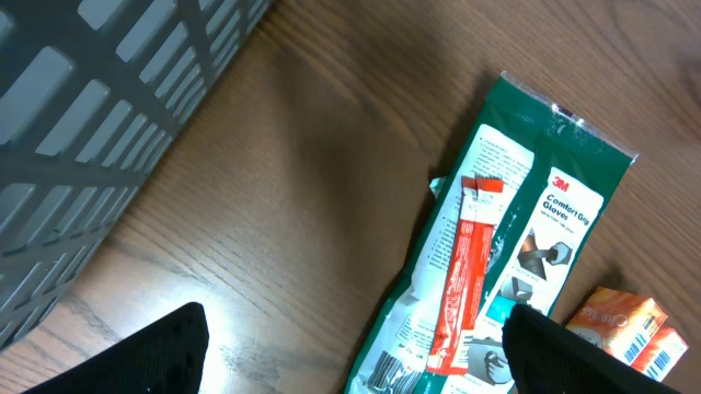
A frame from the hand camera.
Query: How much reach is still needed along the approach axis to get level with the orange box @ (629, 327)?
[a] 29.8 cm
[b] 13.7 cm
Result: [b]
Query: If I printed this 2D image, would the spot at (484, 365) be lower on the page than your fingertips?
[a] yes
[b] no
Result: [a]
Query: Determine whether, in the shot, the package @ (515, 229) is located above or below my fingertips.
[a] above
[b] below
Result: [a]
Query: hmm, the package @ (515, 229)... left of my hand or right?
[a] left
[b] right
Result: [b]
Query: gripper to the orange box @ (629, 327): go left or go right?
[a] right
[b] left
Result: [a]
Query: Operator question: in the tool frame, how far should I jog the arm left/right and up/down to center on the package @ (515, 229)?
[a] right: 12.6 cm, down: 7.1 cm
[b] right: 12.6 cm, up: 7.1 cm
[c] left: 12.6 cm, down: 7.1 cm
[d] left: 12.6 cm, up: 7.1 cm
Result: [a]
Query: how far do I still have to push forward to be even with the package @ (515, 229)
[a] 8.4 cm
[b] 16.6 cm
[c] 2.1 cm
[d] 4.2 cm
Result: [b]
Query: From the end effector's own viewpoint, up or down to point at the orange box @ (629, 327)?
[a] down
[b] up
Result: [a]
